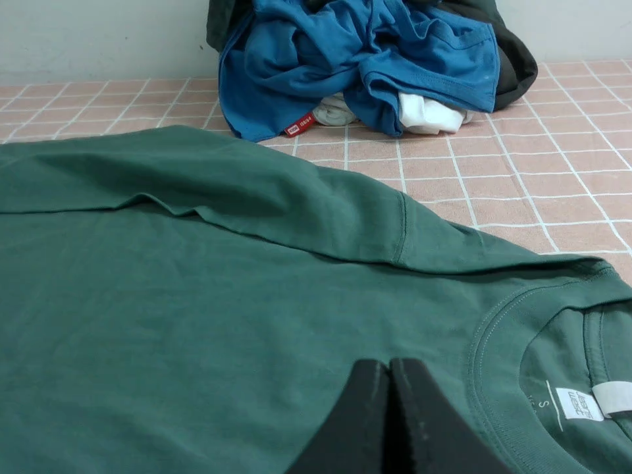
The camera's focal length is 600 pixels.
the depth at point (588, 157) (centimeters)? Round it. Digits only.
51
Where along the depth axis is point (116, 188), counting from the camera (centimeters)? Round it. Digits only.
51
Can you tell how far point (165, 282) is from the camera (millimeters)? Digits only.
408
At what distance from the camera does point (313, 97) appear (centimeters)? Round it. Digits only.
57
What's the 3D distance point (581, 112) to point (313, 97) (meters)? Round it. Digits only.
0.27
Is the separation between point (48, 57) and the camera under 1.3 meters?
Yes.
